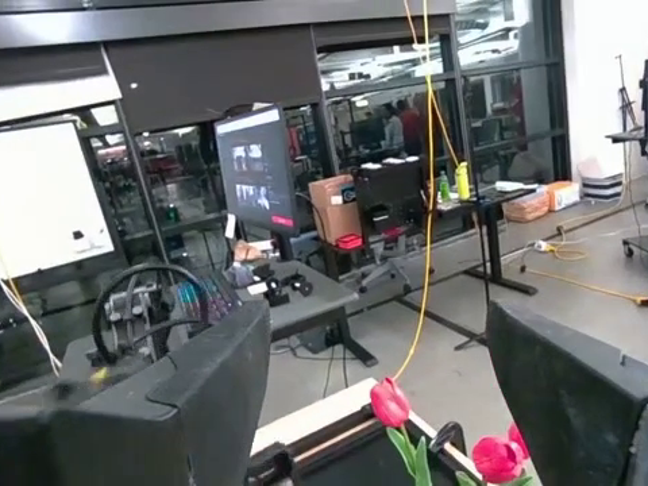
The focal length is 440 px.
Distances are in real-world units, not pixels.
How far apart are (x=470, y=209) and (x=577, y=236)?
1986mm

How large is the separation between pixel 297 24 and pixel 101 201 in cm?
215.5

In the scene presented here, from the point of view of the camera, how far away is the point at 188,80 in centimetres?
347.3

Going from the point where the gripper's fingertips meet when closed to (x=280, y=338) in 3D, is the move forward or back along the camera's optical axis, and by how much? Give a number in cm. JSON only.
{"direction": "forward", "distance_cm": 100.8}

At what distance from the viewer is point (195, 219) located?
12.058 ft

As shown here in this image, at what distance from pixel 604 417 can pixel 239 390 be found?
59mm

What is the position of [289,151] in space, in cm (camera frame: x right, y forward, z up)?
(-8.2, 106.8, 22.1)

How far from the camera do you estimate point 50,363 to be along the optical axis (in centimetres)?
336.5

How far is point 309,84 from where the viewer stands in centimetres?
387.1

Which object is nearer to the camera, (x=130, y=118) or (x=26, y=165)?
(x=26, y=165)

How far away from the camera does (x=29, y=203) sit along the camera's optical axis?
9.368ft

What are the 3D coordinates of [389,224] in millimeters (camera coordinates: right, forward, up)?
(394, 2604, 108)

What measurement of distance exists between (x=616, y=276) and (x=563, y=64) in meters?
3.218

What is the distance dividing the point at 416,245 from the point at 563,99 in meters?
2.874

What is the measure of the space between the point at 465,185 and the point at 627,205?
9.634ft

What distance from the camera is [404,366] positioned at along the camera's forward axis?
2.601m

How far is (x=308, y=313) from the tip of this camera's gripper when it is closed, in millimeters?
1046

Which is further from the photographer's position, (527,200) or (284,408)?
(527,200)

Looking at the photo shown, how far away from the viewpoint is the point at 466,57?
4.809 meters

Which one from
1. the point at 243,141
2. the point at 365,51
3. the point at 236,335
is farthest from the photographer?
the point at 365,51

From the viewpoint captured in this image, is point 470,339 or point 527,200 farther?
point 527,200

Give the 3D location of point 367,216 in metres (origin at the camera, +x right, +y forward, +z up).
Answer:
(0.260, 2.553, 0.153)

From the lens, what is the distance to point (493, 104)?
5.046 m

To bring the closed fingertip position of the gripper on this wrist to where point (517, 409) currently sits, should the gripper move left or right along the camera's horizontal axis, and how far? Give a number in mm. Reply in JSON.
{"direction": "right", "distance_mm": 24}

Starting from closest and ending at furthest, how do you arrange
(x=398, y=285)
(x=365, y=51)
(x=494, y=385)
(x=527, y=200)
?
(x=494, y=385) < (x=398, y=285) < (x=365, y=51) < (x=527, y=200)

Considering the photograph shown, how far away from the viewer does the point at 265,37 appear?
3650mm

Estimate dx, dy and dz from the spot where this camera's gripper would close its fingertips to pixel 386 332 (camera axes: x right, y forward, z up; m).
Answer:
(0.429, 2.958, -0.614)
